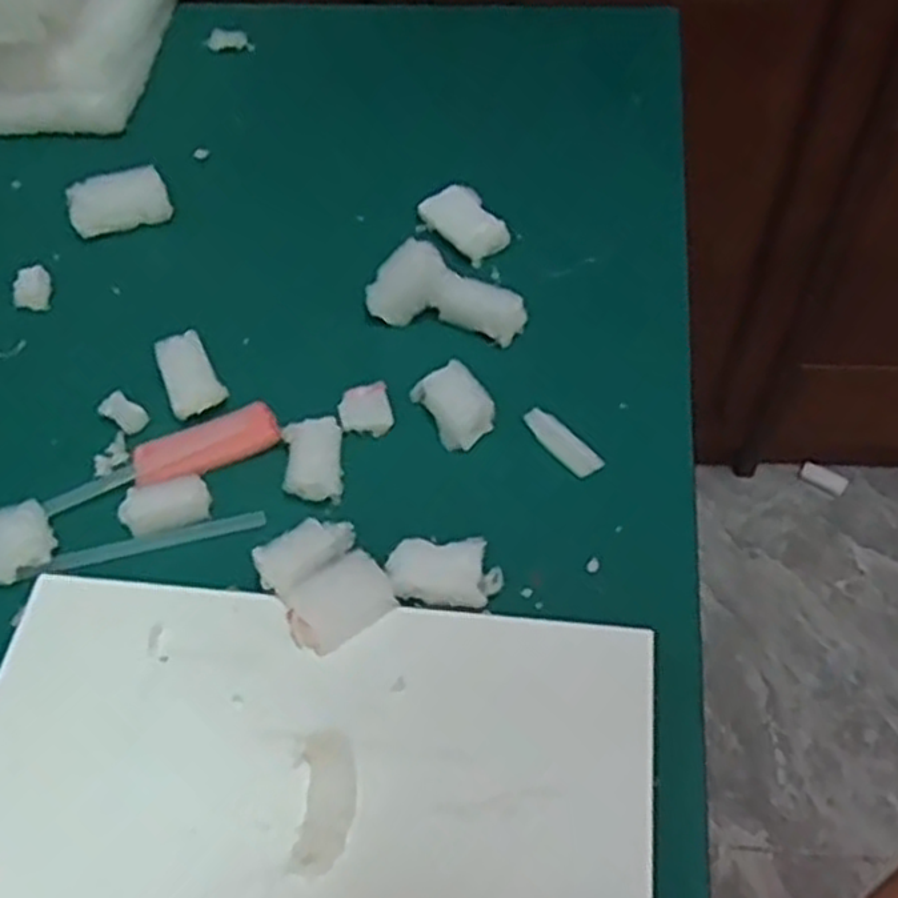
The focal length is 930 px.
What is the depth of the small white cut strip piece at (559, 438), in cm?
49.5
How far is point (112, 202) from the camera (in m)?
0.604
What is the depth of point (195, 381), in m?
0.512
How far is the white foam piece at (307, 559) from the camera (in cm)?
44.8
